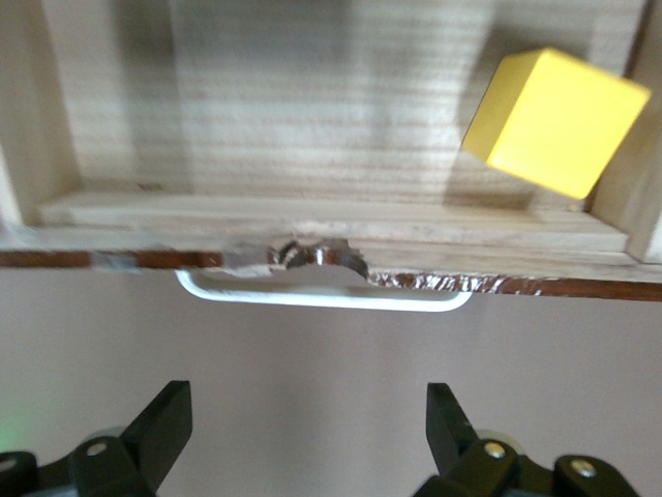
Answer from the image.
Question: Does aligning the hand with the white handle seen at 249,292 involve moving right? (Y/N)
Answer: N

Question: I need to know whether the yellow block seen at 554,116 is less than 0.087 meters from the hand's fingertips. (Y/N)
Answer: N

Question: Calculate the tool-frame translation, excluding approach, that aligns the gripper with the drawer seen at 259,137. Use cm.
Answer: left: 3.3 centimeters, then up: 12.2 centimeters

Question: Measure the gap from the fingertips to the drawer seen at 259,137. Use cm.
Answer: 14.7 centimeters

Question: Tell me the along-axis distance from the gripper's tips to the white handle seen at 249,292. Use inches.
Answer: 6.9 inches

